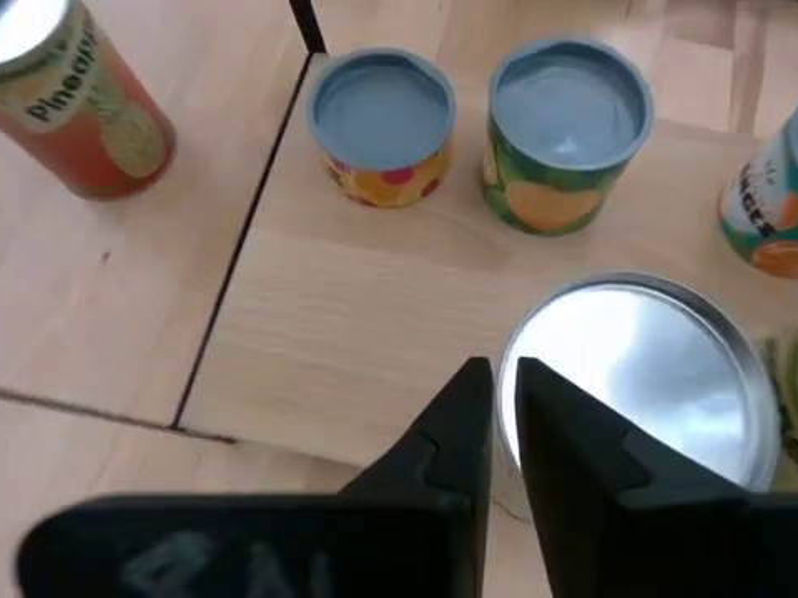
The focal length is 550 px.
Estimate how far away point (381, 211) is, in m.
0.251
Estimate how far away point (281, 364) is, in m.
0.225
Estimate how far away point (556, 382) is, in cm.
9.3
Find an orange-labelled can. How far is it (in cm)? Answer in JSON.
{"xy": [52, 85], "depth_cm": 22.4}
